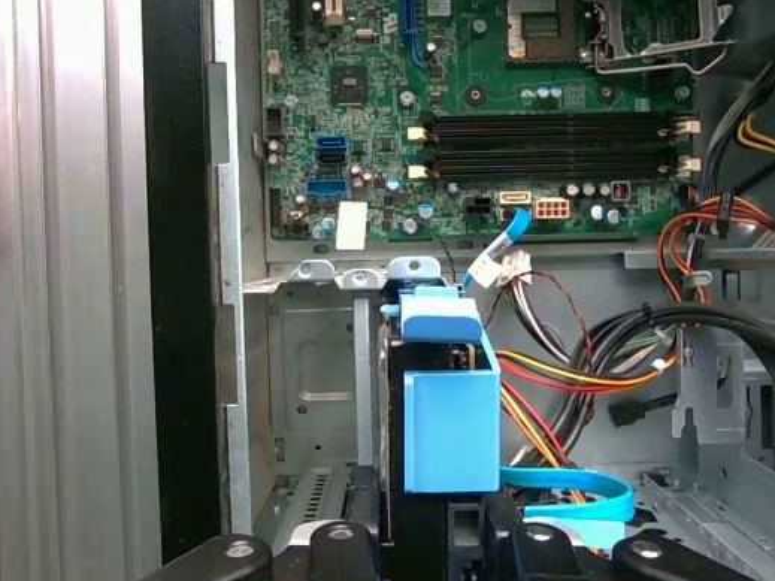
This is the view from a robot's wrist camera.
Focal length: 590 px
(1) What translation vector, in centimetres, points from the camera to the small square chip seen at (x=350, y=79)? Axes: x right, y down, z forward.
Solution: -2.5, -10.6, 33.7
